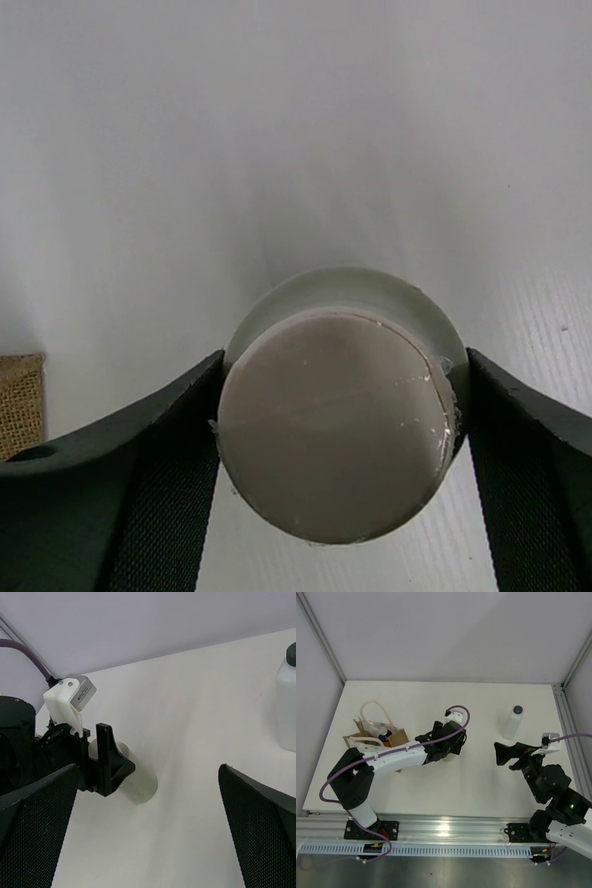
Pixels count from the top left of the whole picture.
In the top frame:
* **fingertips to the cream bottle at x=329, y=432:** 0.052 meters
